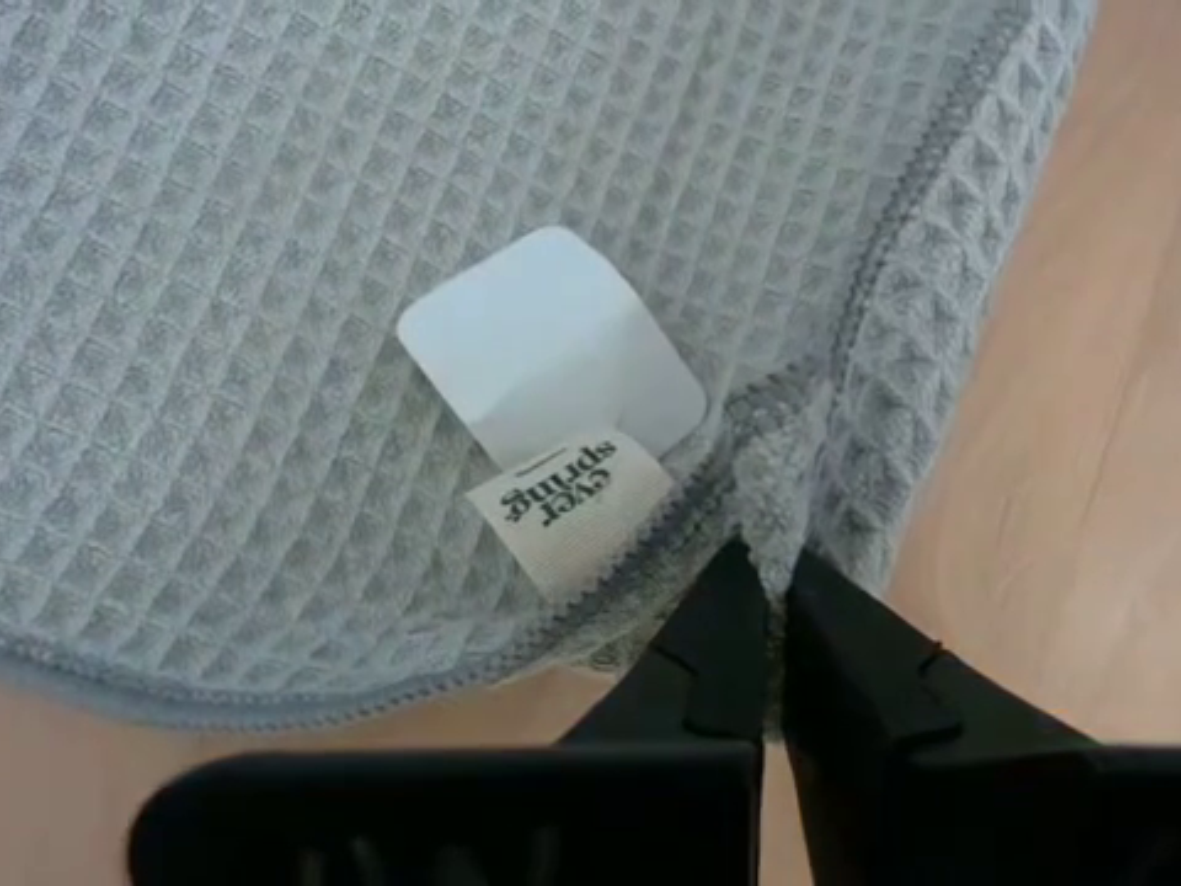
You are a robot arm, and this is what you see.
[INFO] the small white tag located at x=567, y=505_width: 3 centimeters
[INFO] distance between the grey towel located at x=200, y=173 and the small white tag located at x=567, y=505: 8 centimeters
